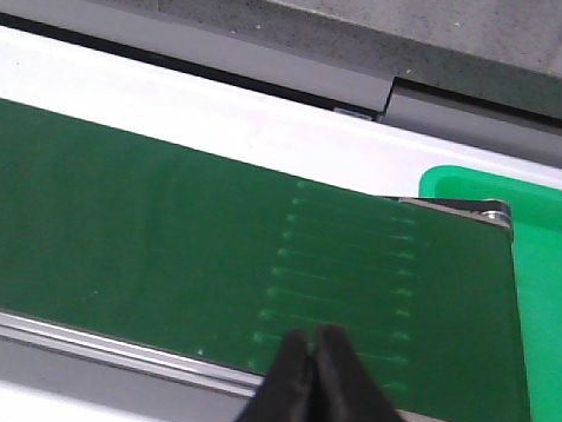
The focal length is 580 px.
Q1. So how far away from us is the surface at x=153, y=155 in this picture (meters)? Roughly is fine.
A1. around 0.37 meters

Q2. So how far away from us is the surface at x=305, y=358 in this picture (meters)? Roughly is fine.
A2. around 0.10 meters

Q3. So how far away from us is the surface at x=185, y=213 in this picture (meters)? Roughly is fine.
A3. around 0.34 meters

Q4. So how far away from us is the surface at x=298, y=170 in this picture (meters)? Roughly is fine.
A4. around 0.49 meters

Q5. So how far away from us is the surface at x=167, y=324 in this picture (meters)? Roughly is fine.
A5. around 0.29 meters

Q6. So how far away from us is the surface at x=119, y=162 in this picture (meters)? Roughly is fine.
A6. around 0.36 meters

